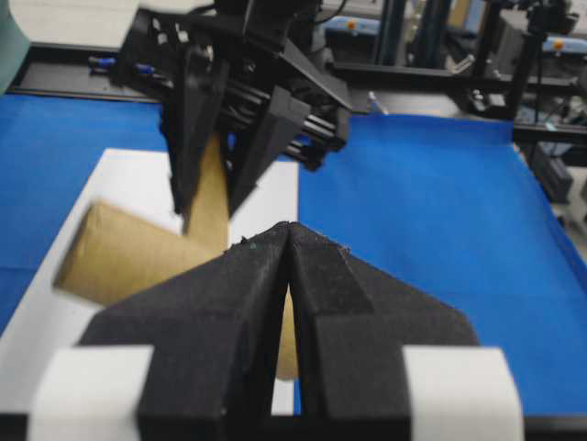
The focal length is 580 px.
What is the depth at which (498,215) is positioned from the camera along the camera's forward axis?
644 millimetres

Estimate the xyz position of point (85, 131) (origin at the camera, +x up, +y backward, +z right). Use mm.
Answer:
(104, -716, -242)

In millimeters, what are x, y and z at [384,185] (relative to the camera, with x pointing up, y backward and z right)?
(37, -675, 117)

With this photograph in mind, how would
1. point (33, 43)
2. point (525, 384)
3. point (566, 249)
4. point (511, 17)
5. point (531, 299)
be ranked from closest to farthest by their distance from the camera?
point (531, 299) → point (525, 384) → point (566, 249) → point (33, 43) → point (511, 17)

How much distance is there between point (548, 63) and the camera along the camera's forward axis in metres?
2.978

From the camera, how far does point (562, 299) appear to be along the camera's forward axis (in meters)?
0.100

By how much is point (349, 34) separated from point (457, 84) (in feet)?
8.905

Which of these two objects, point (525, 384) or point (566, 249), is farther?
point (566, 249)

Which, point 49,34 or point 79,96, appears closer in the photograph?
point 79,96

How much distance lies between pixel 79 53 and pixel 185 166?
69.8 cm

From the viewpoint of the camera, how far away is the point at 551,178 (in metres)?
2.088

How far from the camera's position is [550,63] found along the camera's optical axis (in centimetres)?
297.7

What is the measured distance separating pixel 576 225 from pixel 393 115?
1386 mm

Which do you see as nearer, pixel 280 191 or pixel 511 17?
pixel 280 191

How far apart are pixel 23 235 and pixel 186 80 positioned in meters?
0.331

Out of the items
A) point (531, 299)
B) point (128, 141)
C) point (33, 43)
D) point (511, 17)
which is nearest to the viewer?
point (531, 299)

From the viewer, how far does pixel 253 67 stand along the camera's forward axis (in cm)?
33.8

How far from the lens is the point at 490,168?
2.380 ft

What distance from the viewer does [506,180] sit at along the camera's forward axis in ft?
2.314

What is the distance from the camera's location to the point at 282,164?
2.239 feet

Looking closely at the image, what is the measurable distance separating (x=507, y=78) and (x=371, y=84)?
0.227 m

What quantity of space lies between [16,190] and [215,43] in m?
0.376

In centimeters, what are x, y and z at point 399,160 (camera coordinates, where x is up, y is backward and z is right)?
(7.0, -72.2, 14.4)
